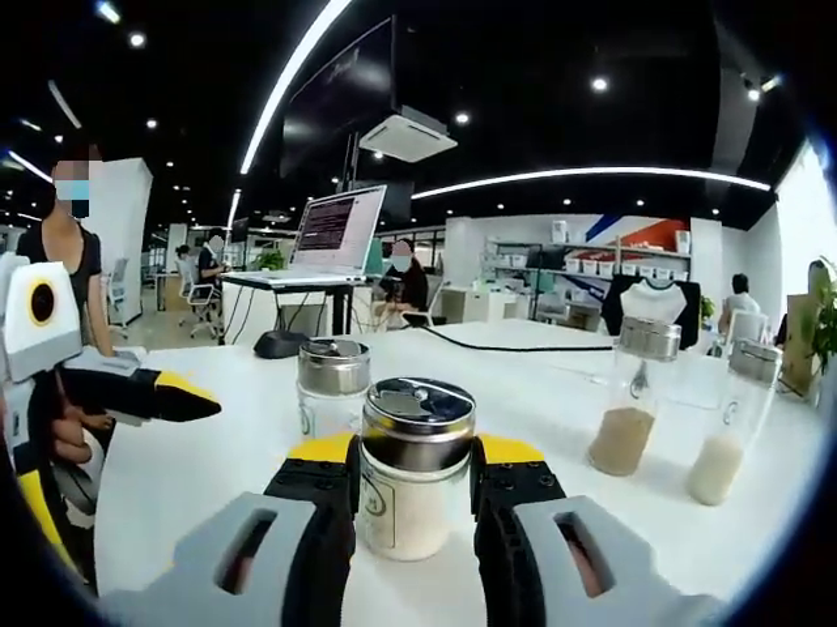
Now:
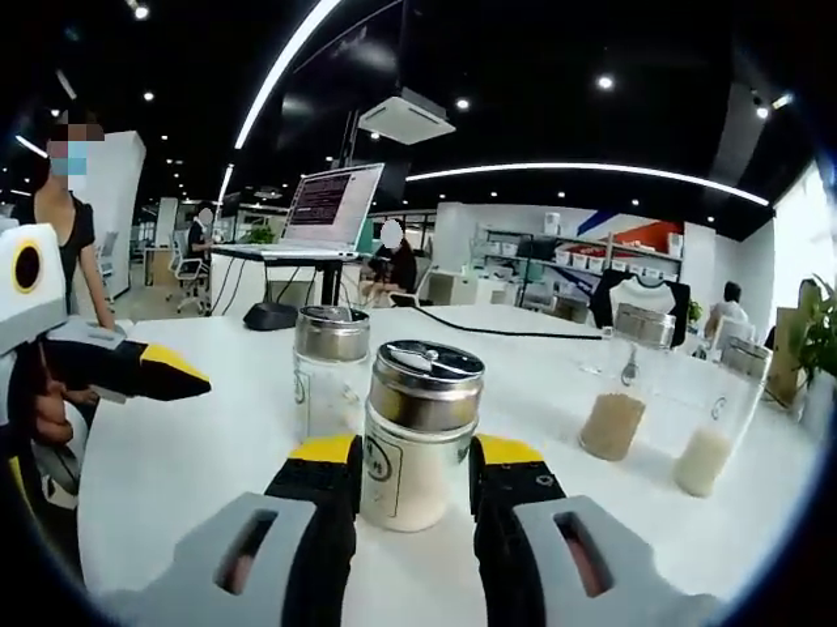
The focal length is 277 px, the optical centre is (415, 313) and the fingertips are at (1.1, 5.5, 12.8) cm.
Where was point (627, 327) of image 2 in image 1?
[631, 341]
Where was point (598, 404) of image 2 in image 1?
[606, 419]
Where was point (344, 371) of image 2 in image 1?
[347, 403]
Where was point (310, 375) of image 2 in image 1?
[314, 408]
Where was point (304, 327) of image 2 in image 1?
[305, 363]
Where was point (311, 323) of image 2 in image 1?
[312, 360]
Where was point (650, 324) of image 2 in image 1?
[654, 336]
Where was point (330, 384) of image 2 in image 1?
[334, 415]
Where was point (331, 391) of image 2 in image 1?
[336, 421]
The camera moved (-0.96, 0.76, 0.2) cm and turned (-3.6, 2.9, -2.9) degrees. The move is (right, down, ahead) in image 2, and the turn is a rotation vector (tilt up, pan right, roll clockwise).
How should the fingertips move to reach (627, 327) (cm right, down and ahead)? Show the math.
Same point in image 1: (631, 341)
Lens distortion: significant, but it mostly cancels in the depth
With the camera's turn undone = (631, 341) rotated by (3.6, -2.9, 2.9) degrees = (607, 333)
Disparity in x = 607 - 627 = -20 px
Pixels from centre = 607 - 415 = 192 px
Depth = (focal length * move right - pixels from centre * move ahead) / disparity = (277 * (-0.96) - 192 * 0.2) / (-20) = (-265.92 - 38.4) / (-20) = -304.32 / (-20) = 15.2 cm
Right of the camera ~ 14.8 cm
Down from the camera ~ 1.0 cm
Offset = (right, down, depth) - fingertips = (14.8, 1.0, 15.2) - (1.1, 5.5, 12.8) = (13.7, -4.5, 2.4) cm
If I closed now, would that point be between the fingertips? no
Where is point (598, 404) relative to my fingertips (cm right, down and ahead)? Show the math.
Same point in image 1: (606, 419)
Lens distortion: too large to triangulate
Depth ~ 18.0 cm
Right of the camera ~ 14.8 cm
Down from the camera ~ 7.4 cm
Offset = (right, down, depth) - fingertips = (14.8, 7.4, 18.0) - (1.1, 5.5, 12.8) = (13.7, 1.9, 5.2) cm
If I closed now, would that point be between the fingertips? no
